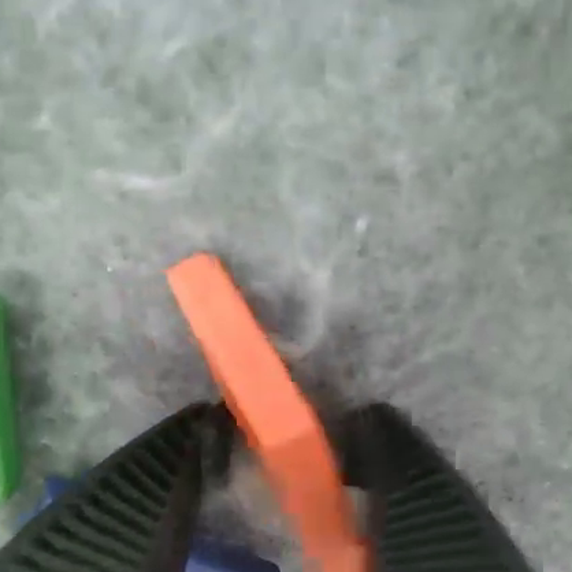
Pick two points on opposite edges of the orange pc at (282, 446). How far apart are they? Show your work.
Real size: about 1.2 cm
Opposite edges: (261, 457), (322, 427)
Size in pixels = sqrt((322 - 261)^2 + (457 - 427)^2) = 68 px
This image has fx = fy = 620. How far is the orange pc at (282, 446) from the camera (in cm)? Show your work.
Depth = focal length * real size / size in pixels = 620 * 1.2 / 68 = 10.9 cm
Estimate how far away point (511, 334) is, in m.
0.121
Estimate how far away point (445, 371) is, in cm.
12.1
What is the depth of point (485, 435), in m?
0.126
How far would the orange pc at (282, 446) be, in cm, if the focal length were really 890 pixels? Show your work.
Depth = focal length * real size / size in pixels = 890 * 1.2 / 68 = 15.7 cm
